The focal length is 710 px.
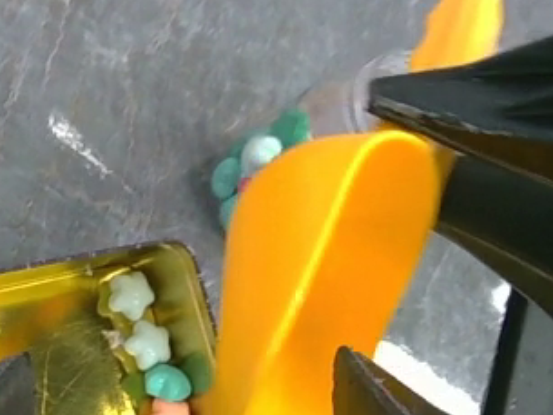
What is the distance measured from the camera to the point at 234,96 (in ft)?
1.454

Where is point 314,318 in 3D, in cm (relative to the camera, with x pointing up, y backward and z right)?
(-2.7, -17.2, 0.9)

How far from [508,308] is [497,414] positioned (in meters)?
0.082

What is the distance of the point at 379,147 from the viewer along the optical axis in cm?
17.7

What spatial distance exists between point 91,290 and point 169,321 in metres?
0.041

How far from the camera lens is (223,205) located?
0.393 m

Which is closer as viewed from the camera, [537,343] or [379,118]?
[379,118]

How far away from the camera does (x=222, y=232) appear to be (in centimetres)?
40.7

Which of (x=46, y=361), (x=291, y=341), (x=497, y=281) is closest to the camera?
(x=291, y=341)

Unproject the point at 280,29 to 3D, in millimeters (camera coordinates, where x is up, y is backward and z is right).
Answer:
(116, -485, 1)

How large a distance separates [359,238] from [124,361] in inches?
7.57

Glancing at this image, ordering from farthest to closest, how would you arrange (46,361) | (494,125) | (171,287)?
(171,287)
(46,361)
(494,125)

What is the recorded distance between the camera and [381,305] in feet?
0.669

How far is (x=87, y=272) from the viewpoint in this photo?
338mm

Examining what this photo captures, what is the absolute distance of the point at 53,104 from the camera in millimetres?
365

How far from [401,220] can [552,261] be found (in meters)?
0.043

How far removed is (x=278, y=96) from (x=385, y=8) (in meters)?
0.148

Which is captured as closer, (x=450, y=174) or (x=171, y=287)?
(x=450, y=174)

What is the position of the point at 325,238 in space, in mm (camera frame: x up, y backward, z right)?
(-7, -157, 10)

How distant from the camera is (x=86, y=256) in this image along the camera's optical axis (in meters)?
0.304

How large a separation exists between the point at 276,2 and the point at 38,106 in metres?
0.196

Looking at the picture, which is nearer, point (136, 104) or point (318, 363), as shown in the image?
point (318, 363)

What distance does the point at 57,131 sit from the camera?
0.361m
